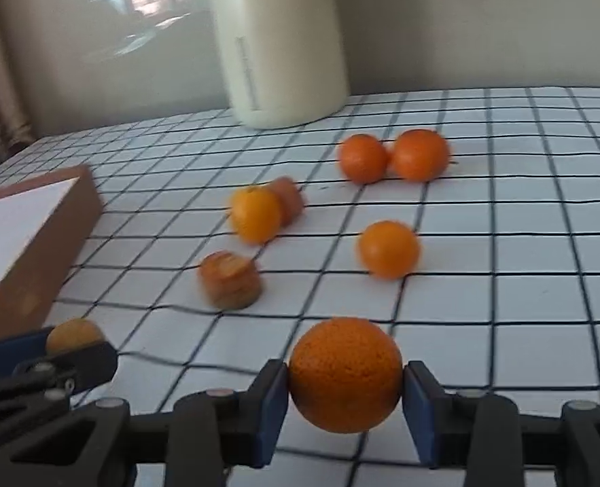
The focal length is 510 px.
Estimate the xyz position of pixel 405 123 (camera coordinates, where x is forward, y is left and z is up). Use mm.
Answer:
(481, -102, 118)

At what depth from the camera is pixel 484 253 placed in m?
0.272

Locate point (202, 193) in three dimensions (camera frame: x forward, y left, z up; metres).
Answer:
(0.428, 0.083, 0.042)

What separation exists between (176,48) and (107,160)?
0.210 metres

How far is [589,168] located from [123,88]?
667mm

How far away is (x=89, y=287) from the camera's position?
0.330m

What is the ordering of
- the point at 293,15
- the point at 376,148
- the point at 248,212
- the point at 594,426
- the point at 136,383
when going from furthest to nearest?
the point at 293,15 → the point at 376,148 → the point at 248,212 → the point at 136,383 → the point at 594,426

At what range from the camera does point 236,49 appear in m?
0.500

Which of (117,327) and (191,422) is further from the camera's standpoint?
(117,327)

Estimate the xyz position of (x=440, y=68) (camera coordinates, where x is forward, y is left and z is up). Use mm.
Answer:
(578, -168, 215)

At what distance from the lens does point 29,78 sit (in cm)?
79.1

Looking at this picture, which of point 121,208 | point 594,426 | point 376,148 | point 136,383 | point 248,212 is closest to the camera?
point 594,426

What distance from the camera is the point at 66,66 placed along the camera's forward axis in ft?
2.478

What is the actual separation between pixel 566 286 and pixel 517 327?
0.041 m

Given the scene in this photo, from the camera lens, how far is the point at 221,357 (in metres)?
0.245

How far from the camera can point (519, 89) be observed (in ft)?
1.715

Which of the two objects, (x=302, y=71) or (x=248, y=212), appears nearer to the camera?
(x=248, y=212)

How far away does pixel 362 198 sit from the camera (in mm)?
361

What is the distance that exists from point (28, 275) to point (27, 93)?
678mm

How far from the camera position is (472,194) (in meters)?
0.333

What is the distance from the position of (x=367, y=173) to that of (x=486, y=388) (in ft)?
0.684

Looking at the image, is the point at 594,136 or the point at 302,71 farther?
the point at 302,71

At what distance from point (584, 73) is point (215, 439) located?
23.98 inches
